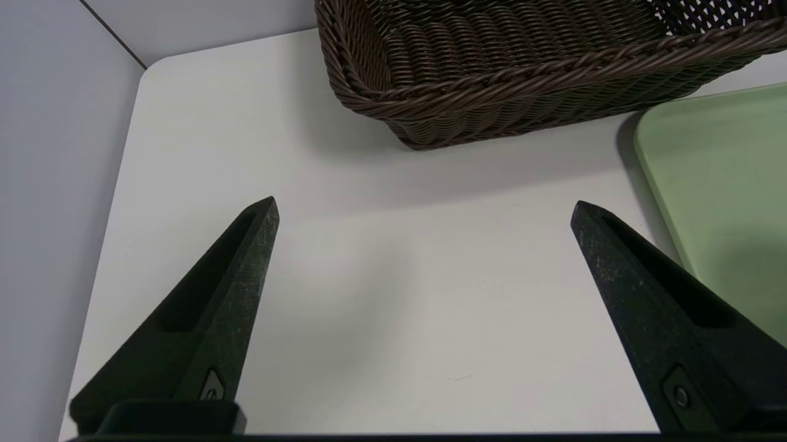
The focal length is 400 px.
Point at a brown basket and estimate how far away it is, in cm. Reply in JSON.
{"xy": [465, 83], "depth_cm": 21.8}
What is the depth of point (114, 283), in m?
0.31
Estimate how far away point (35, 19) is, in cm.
30.6
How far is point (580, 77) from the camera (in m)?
0.21
